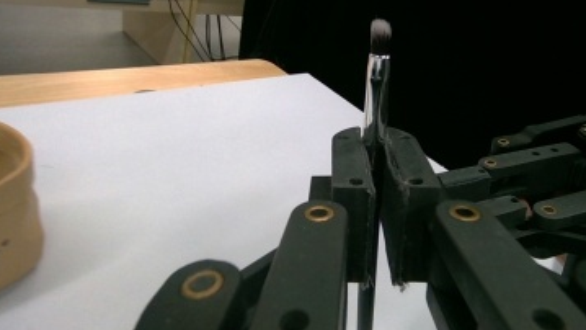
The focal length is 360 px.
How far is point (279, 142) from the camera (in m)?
0.406
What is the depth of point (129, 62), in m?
1.653
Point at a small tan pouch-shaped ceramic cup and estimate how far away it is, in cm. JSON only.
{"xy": [15, 231], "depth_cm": 18.3}
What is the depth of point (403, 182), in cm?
8.1
